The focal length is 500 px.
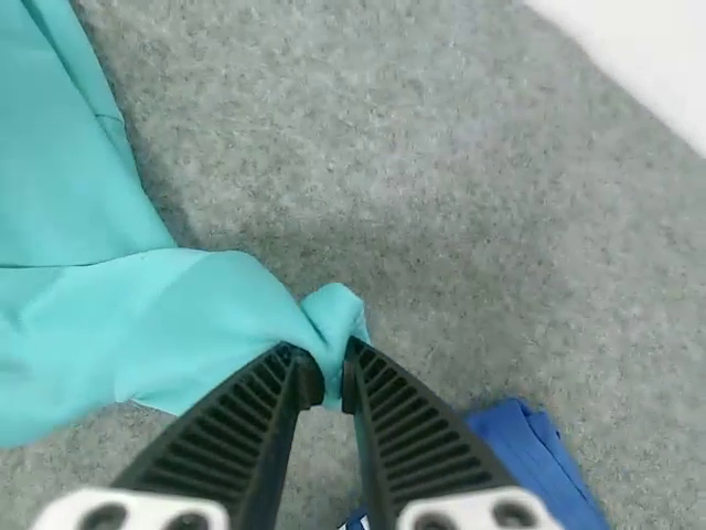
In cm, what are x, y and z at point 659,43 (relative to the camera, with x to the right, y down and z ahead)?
(19.4, -14.6, 32.7)

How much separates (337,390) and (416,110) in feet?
0.708

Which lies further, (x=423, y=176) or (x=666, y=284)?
(x=666, y=284)

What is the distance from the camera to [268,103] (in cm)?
27.8

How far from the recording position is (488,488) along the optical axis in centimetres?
8.2

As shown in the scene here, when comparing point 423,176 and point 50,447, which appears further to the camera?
point 423,176

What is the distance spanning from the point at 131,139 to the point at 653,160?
1.124ft

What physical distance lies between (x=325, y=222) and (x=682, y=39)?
25.7 centimetres

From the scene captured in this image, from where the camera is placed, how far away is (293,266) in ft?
0.915

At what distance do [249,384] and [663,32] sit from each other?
13.76 inches

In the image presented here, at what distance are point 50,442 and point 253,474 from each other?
211 mm

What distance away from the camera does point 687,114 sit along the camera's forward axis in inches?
14.11

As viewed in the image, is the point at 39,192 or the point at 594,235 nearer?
the point at 39,192

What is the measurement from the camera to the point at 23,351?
0.622 feet

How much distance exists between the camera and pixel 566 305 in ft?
1.091

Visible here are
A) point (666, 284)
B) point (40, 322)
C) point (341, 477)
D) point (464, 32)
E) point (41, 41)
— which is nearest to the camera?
point (40, 322)

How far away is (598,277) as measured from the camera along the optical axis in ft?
1.118

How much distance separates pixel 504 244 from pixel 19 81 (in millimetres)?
269

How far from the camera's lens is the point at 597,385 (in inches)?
13.32

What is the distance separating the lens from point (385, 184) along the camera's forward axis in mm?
297

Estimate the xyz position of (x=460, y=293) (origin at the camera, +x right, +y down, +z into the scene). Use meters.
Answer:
(0.060, 0.017, 0.309)

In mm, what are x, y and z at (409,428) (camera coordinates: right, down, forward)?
(9, 32, 98)

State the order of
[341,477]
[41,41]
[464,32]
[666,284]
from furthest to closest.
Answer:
[666,284]
[464,32]
[341,477]
[41,41]
